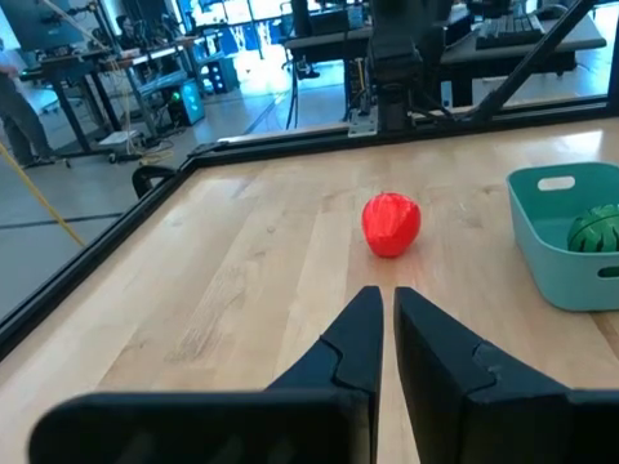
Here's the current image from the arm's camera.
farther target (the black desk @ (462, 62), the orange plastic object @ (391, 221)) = The black desk.
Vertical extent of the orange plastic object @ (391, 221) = 2.0 in.
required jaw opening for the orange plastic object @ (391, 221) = 2.2 in.
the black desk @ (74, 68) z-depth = 152.1 in.
